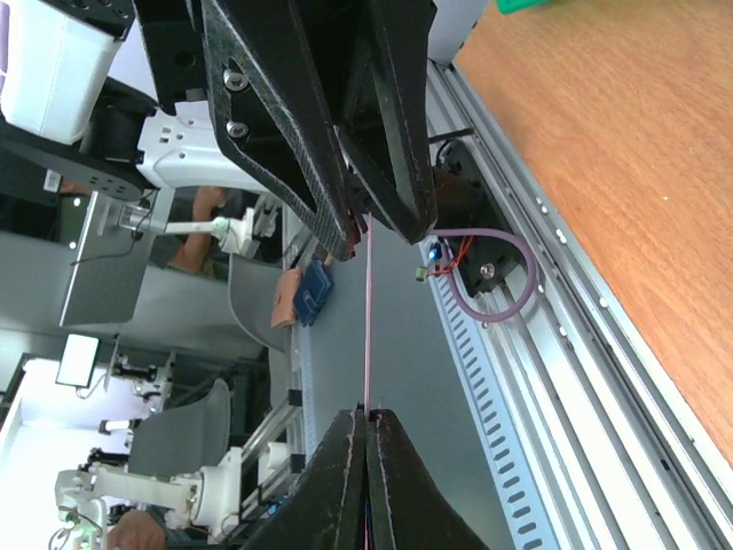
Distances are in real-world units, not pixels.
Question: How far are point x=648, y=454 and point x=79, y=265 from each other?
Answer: 87.7 cm

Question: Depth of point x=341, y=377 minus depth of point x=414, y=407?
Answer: 16.9 cm

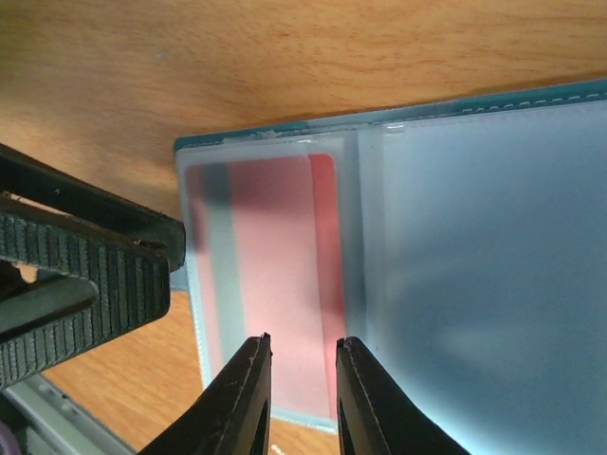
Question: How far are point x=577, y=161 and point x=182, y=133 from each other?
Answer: 12.4 cm

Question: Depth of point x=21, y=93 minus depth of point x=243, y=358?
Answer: 11.8 cm

